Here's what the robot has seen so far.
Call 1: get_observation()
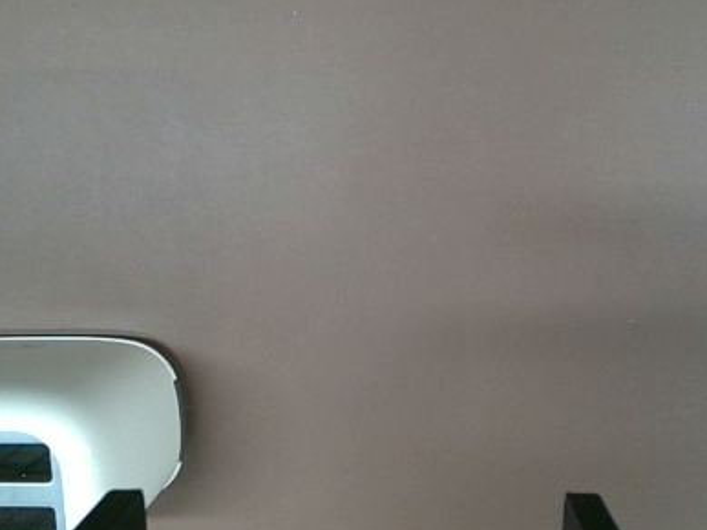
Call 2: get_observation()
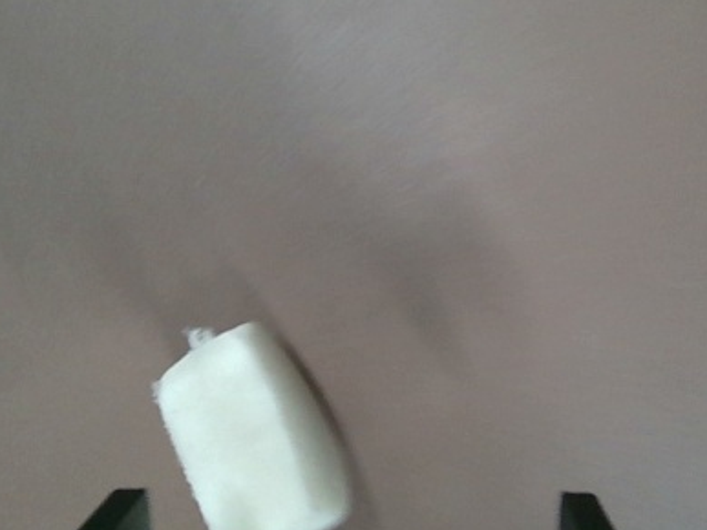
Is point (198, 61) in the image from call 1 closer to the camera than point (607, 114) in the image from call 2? no
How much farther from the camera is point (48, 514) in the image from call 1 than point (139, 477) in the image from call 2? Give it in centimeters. 23.9 centimetres
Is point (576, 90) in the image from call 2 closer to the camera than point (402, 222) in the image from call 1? yes
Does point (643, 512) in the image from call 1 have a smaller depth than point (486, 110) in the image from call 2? no
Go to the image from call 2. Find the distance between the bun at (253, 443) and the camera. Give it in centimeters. 20.5 centimetres
